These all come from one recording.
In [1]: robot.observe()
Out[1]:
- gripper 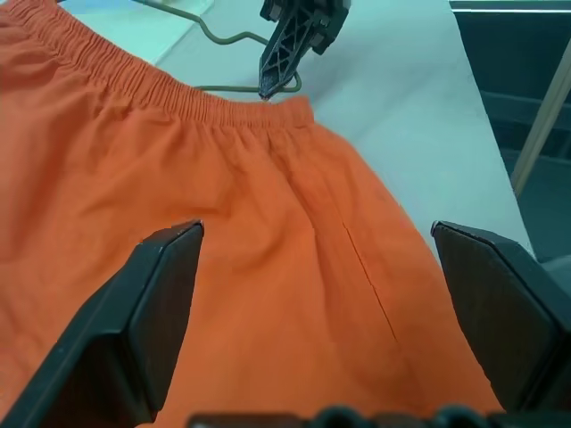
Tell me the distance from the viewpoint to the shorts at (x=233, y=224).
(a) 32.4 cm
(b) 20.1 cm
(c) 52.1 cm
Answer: (b) 20.1 cm
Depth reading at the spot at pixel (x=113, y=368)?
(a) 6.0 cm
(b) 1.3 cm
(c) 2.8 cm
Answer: (a) 6.0 cm
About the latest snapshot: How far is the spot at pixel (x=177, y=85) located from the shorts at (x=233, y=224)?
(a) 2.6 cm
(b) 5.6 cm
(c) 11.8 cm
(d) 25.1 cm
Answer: (c) 11.8 cm
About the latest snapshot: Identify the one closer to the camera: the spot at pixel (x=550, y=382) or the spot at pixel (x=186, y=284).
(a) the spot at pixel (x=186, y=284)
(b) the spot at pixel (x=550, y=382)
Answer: (b) the spot at pixel (x=550, y=382)
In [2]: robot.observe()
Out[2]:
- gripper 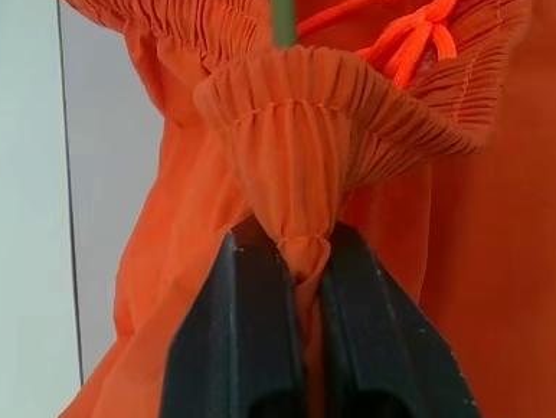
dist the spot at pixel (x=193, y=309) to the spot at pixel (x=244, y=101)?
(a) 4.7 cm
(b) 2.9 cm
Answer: (b) 2.9 cm
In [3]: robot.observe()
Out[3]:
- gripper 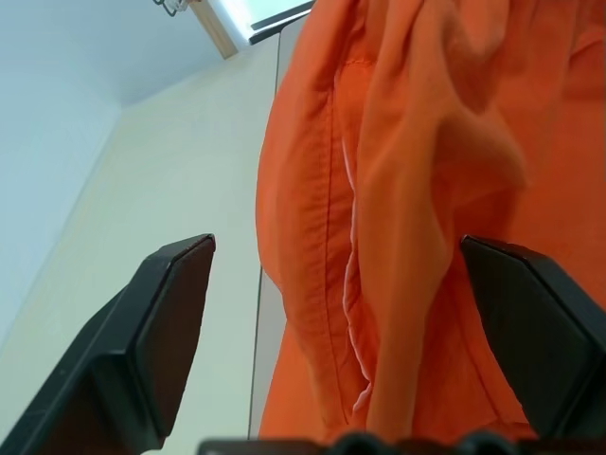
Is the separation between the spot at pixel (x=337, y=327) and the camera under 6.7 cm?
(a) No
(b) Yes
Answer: (a) No
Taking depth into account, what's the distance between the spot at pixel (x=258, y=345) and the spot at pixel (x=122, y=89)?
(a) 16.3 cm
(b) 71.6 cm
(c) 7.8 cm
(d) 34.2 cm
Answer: (b) 71.6 cm
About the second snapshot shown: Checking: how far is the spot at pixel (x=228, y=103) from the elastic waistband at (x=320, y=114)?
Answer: 1.3 cm
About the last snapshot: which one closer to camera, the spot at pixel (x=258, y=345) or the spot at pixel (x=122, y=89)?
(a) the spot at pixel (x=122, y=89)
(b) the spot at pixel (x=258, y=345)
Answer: (b) the spot at pixel (x=258, y=345)
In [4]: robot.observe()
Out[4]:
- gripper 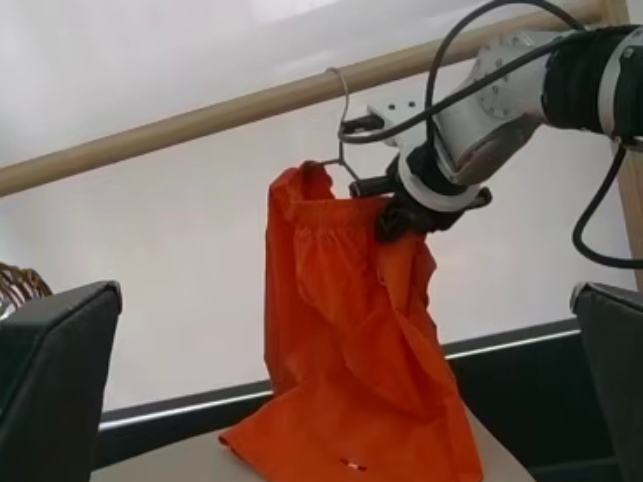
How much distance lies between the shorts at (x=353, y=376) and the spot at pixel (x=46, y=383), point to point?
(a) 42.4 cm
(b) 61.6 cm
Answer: (b) 61.6 cm
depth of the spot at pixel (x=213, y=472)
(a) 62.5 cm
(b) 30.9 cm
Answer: (a) 62.5 cm
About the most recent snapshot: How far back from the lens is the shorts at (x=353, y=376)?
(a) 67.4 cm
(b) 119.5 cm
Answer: (a) 67.4 cm
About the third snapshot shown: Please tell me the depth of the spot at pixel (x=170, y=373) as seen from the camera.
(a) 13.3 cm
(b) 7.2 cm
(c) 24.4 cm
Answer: (b) 7.2 cm
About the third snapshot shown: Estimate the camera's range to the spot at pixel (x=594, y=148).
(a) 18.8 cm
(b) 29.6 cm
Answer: (a) 18.8 cm
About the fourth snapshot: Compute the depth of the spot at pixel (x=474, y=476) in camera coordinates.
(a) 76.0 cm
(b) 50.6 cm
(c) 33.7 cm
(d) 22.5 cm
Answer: (b) 50.6 cm
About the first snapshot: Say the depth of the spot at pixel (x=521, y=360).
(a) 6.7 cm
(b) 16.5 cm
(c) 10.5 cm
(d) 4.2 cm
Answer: (a) 6.7 cm
